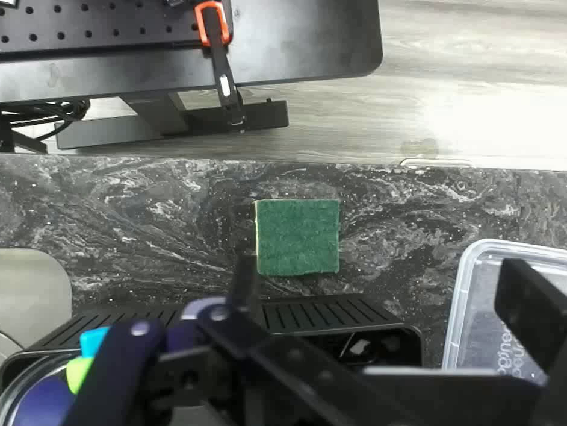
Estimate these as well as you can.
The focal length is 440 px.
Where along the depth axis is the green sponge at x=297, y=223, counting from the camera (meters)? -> About 0.429 m.
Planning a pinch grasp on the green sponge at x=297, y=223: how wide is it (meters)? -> About 0.080 m.
